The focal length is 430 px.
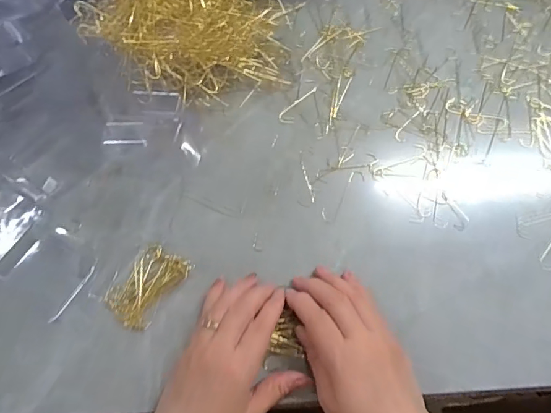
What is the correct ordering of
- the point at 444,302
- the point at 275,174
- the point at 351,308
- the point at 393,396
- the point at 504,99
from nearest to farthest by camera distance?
the point at 393,396 < the point at 351,308 < the point at 444,302 < the point at 275,174 < the point at 504,99

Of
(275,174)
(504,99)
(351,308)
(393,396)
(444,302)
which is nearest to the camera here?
(393,396)

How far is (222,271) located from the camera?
15.16 inches

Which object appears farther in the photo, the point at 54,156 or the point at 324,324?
the point at 54,156

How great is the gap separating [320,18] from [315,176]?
0.685ft

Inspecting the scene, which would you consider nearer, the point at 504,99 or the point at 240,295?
the point at 240,295

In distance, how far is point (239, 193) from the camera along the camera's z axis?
42.0 centimetres

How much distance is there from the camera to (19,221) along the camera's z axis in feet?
1.325

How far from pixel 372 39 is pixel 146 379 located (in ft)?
1.388

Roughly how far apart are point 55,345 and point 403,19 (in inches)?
19.73

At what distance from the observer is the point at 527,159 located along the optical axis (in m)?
0.449

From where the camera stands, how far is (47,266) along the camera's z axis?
15.35 inches

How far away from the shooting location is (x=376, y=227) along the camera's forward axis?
41.0 cm

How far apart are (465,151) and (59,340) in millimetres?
423

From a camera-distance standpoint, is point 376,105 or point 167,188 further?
point 376,105

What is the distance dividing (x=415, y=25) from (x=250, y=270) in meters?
0.351

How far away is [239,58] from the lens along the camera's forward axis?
17.62 inches

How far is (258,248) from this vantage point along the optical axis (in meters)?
0.401

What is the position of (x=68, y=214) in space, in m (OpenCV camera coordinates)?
(-0.196, 0.008, 0.410)

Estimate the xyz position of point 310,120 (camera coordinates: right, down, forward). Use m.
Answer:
(0.037, -0.090, 0.456)

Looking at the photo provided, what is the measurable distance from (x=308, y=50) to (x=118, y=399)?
394mm

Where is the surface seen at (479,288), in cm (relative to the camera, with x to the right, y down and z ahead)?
(18.5, 7.4, 39.6)

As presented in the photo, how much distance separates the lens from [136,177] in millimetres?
423
